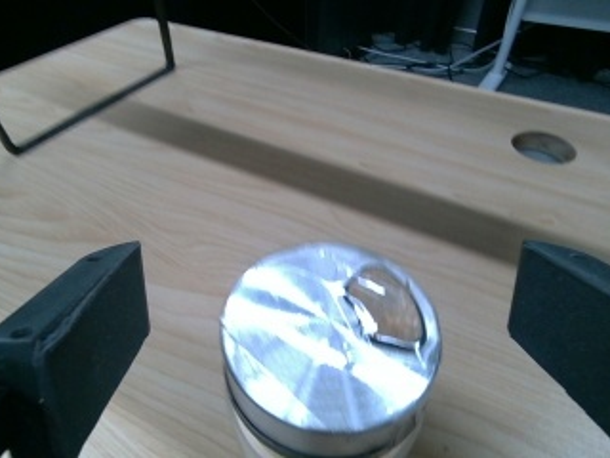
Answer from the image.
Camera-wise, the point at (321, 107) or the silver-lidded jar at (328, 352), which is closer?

the silver-lidded jar at (328, 352)

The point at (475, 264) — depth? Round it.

25 cm

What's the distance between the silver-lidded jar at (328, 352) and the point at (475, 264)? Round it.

19 cm

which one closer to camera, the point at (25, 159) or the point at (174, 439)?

the point at (174, 439)

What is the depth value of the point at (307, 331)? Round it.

10 cm

